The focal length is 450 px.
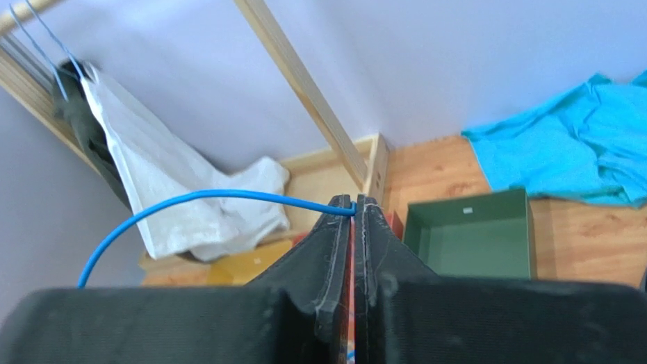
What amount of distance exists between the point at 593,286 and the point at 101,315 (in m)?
0.037

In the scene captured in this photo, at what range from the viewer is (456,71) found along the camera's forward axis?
778 millimetres

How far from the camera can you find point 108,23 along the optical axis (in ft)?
2.846

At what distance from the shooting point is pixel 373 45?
77.7cm

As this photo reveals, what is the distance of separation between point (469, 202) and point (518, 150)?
16.4 cm

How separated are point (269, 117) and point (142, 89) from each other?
0.930 ft

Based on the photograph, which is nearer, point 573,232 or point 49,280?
point 573,232

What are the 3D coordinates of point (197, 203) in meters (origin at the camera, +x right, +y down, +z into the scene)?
(-0.198, 0.032, 0.726)

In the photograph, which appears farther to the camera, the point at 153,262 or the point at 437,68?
the point at 153,262

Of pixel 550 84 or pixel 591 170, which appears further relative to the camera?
pixel 550 84

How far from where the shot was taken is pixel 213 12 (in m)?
0.800

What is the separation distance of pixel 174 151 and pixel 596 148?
2.561 feet

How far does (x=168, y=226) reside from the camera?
72.7 cm

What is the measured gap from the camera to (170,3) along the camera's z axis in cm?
80.7

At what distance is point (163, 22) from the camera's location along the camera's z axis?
0.838 metres

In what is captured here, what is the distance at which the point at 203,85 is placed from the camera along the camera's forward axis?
930 millimetres

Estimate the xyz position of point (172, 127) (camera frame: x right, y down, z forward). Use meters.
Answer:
(-0.343, -0.126, 1.041)

